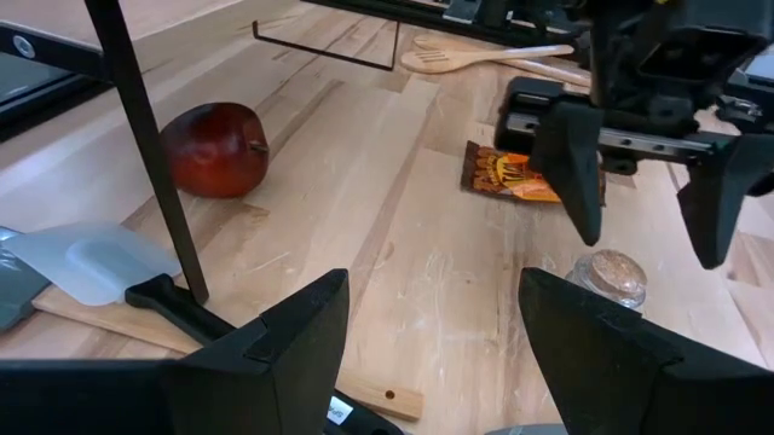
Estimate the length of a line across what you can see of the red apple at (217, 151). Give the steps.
True size ~ 6.7 cm
Edge pixels: (204, 104), (230, 197)
Size in the image = sqrt((230 - 204)**2 + (197 - 104)**2) = 97 px
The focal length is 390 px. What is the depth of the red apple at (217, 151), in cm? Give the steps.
Depth = focal length * true size / size in the image = 390 * 6.7 / 97 = 26.9 cm
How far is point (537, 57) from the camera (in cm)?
62.1
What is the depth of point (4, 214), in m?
0.26
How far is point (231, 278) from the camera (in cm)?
24.5
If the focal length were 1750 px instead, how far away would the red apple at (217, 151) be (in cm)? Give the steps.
Depth = focal length * true size / size in the image = 1750 * 6.7 / 97 = 120.9 cm
